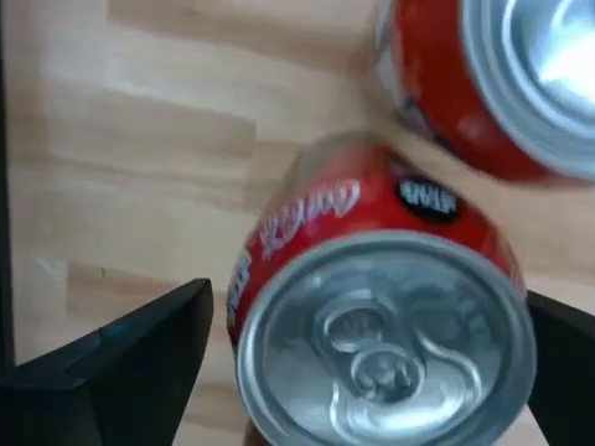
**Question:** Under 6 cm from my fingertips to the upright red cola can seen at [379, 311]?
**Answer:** yes

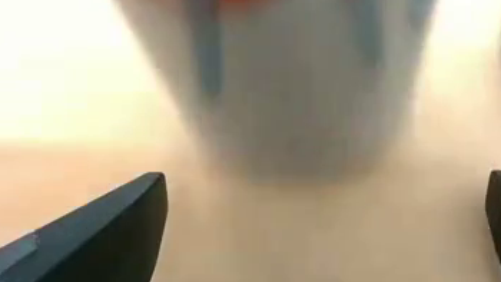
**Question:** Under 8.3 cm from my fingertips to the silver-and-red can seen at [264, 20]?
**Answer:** yes

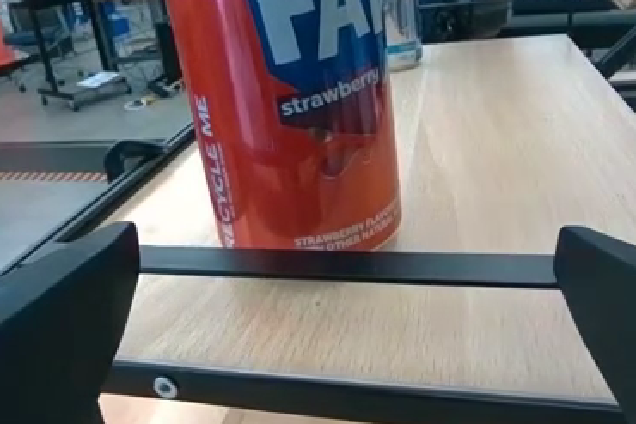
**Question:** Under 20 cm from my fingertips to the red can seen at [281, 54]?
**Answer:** yes

